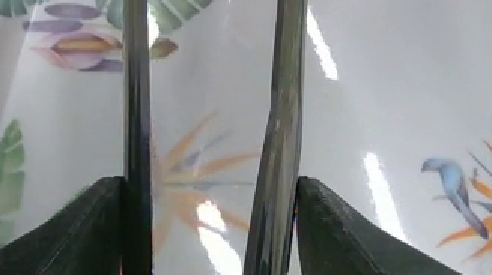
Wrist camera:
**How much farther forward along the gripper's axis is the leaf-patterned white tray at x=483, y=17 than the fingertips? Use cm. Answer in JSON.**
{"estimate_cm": 14.1}

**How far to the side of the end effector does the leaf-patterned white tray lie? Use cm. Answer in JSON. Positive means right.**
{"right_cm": 13.2}

